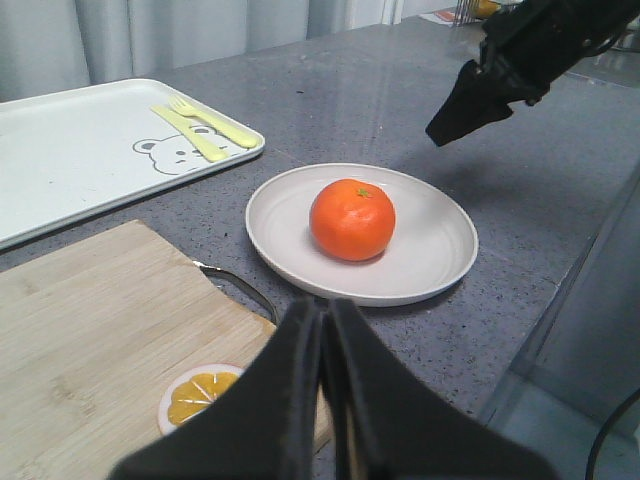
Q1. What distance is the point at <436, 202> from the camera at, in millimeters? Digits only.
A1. 470

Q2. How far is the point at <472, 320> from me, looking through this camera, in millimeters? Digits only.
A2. 373

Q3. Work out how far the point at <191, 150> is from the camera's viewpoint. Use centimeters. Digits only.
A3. 55.1

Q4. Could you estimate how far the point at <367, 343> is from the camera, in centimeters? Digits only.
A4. 9.7

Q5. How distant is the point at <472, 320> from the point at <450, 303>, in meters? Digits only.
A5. 0.021

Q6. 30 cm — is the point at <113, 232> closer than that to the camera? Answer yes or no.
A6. No

